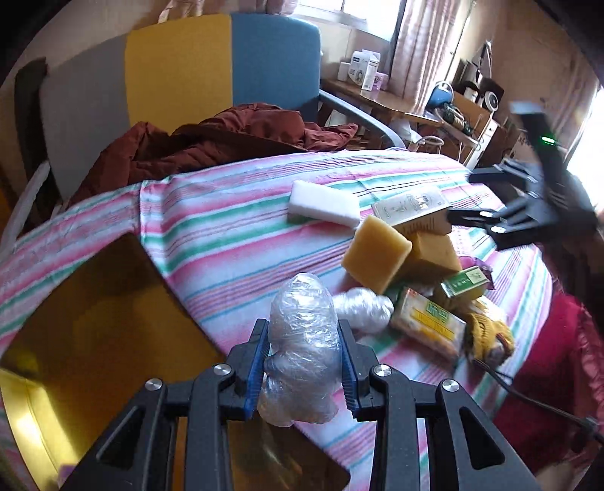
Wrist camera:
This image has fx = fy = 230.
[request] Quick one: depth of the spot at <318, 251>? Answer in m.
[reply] The camera is 0.273 m from the spot at <318, 251>.
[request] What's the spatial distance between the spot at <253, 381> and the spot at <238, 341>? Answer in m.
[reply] roughly 0.127 m
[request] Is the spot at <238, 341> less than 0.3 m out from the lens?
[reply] yes
